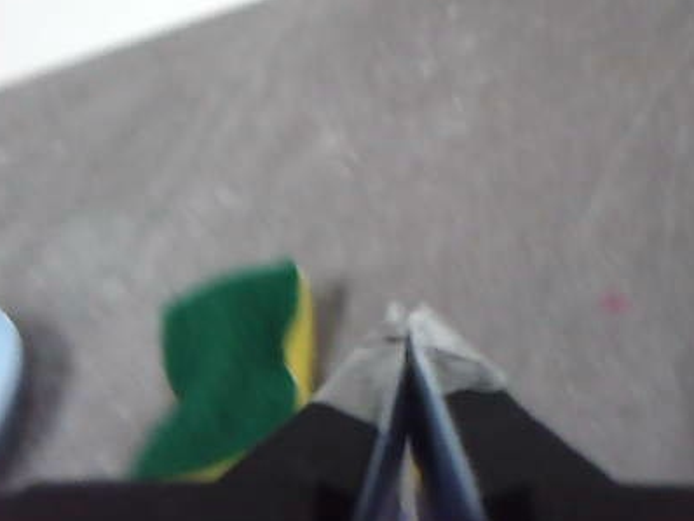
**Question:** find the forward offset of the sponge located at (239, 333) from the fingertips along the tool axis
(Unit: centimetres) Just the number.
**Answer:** 16.9

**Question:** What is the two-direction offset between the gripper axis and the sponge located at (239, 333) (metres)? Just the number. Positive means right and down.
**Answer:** -0.071, 0.107

